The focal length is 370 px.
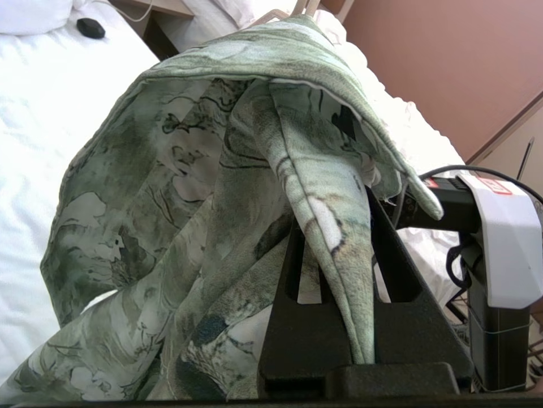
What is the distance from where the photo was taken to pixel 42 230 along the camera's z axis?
56.9 centimetres

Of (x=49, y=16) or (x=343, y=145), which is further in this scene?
(x=49, y=16)

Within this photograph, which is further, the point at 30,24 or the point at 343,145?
the point at 30,24

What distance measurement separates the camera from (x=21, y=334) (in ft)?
1.534

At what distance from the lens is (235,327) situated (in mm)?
145

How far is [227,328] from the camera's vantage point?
14.7 cm

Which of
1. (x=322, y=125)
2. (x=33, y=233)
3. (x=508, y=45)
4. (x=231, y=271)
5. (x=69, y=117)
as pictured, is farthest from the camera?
(x=508, y=45)

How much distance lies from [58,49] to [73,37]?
2.91 inches

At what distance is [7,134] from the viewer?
2.166 feet

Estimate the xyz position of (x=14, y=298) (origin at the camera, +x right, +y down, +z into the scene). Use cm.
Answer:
(-32.5, 12.1, 49.2)

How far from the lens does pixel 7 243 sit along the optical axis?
0.533m

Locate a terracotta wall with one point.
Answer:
[449,62]

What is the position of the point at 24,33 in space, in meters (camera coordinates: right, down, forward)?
(-0.534, -0.370, 0.845)

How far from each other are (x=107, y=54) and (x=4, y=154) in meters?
0.444

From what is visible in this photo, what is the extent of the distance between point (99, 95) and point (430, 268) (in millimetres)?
1040

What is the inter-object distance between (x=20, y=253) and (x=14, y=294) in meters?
0.063

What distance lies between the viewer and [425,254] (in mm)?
1156

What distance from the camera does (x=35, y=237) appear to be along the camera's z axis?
21.92 inches
